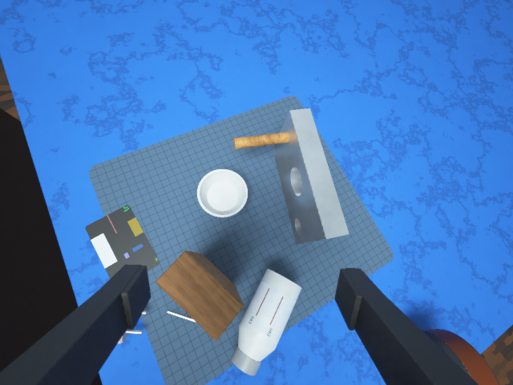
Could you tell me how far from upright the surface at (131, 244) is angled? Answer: 90°
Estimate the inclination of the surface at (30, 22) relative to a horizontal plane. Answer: 0°
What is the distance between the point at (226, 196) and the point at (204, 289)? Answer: 15.6cm
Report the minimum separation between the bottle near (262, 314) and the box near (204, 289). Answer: 2.2cm
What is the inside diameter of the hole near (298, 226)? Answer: 2.1cm
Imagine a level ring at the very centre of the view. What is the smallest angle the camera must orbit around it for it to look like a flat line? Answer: 72°
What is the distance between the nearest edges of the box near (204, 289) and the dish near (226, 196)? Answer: 4.6cm
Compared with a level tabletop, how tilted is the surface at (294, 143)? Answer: 89°
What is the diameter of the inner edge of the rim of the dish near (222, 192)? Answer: 5.8cm
